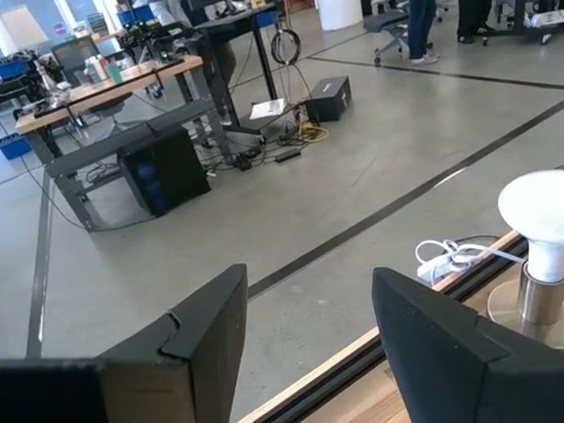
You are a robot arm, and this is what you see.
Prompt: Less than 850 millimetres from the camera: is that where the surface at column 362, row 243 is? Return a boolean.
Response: false

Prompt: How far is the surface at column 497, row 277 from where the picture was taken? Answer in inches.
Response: I'd say 18.8 inches.

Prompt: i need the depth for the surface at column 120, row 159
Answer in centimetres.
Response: Its depth is about 240.0 centimetres.

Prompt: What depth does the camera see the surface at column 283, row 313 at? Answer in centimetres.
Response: It's 166.1 centimetres away.

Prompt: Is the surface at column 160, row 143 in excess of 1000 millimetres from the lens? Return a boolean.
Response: true

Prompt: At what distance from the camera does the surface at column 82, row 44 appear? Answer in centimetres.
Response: The depth is 242.6 centimetres.

